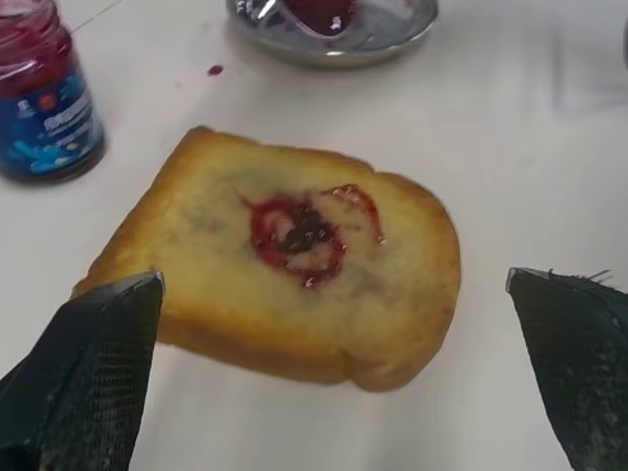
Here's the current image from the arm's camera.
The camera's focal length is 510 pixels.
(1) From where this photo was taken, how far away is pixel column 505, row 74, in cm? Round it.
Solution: 32 cm.
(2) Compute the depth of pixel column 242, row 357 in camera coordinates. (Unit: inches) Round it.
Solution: Roughly 7 in from the viewpoint.
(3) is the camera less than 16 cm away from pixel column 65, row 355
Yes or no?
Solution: yes
